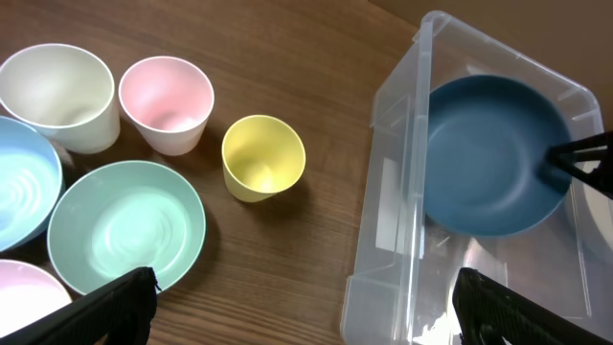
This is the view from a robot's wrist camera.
> After a quarter turn to the left, which edge would the pale pink bowl @ (34, 295) be closer to, the top or bottom?
Bottom.
> If a crop mistakenly cut the part of the light blue bowl @ (31, 167) out of the photo, which half was kept, left or right?
Right.
> Should a centred tool travel away from or towards the right side of the frame to grab the light blue bowl @ (31, 167)?
Away from.
> If you stood behind the camera looking the way it points, which hand would be on the side of the pale pink bowl @ (34, 295): right or left?
Left.
> Is the gripper's horizontal pixel coordinate smaller or larger than the pink cup @ (167, 96)'s, when x is measured from the right edge of the camera image?
Smaller.
